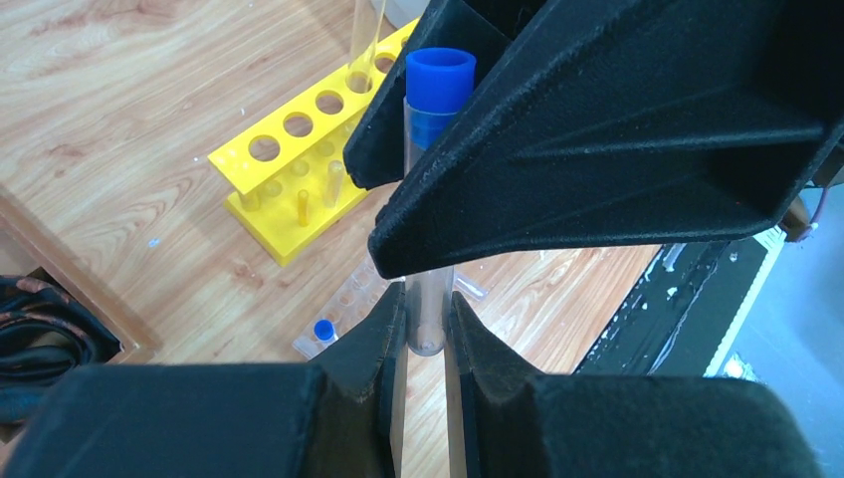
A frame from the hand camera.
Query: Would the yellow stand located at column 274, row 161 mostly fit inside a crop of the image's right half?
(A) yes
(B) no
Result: B
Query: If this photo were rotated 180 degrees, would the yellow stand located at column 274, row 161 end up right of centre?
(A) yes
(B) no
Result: A
